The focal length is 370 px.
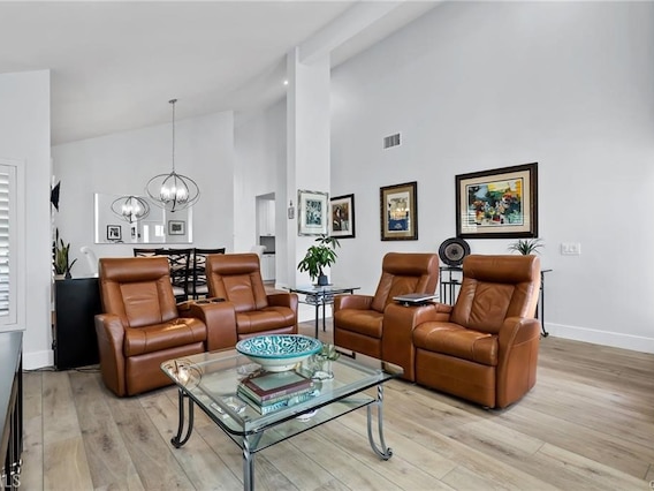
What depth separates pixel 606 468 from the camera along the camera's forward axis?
194 cm

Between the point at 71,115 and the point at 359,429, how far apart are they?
5.33 meters

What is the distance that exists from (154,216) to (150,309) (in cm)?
458

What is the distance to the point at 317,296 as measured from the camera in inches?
170

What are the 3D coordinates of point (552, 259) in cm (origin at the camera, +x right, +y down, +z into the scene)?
(267, 17, 454)

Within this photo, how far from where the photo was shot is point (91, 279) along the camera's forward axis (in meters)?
3.45

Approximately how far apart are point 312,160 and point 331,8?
1.91m

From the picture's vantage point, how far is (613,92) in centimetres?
405

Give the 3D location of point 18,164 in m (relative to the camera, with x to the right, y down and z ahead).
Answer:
(-2.75, -0.73, 3.26)

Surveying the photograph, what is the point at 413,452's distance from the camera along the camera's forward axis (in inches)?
81.5

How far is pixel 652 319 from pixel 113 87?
632 cm

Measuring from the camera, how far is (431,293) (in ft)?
11.4

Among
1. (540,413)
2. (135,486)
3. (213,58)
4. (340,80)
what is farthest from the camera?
(340,80)

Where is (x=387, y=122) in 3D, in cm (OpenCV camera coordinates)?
(100, -205, 629)

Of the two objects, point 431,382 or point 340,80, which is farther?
point 340,80

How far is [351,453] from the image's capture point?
2056 mm

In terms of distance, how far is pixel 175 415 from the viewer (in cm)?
248

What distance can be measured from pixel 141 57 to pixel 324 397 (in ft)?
12.3

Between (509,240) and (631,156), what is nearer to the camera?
(631,156)

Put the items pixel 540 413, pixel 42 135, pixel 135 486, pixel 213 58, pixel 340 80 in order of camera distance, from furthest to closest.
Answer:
pixel 340 80
pixel 213 58
pixel 42 135
pixel 540 413
pixel 135 486

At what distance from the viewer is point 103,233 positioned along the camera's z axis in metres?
6.75

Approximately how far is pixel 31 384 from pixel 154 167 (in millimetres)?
5062

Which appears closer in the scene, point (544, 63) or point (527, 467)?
point (527, 467)
